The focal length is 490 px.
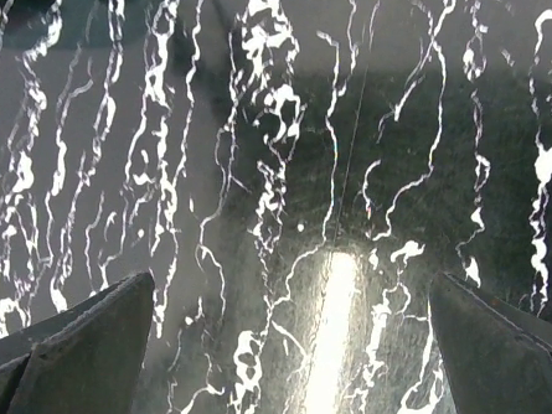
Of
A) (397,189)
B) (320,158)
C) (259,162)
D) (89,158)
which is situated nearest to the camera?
(397,189)

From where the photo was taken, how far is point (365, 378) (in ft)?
1.07

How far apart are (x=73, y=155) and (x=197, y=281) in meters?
0.19

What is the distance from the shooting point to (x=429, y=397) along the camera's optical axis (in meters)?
0.31

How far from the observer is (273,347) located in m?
0.36

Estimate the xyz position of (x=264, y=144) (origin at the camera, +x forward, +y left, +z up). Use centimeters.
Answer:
(38.0, 0.8, 4.9)

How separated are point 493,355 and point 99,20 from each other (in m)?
0.49

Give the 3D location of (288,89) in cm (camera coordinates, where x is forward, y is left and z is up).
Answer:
(37.5, -1.0, 9.0)

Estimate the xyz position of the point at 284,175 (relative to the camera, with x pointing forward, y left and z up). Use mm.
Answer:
(370, -7, 24)

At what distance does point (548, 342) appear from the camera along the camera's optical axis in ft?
0.29

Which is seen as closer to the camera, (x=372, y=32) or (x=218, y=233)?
(x=372, y=32)

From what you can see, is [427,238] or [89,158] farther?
[89,158]

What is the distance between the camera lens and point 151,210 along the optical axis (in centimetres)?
42.9

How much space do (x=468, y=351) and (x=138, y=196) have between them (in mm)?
367

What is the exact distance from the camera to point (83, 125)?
479 millimetres

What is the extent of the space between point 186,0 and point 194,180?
0.16 meters

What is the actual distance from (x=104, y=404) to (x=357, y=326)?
0.24 meters

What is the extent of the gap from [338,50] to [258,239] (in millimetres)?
153

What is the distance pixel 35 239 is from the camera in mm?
499

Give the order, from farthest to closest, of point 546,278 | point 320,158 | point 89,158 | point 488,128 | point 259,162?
1. point 89,158
2. point 259,162
3. point 320,158
4. point 488,128
5. point 546,278

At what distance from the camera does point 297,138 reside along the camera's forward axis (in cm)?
36.8

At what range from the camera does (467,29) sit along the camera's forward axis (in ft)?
1.03

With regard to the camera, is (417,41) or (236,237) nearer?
(417,41)
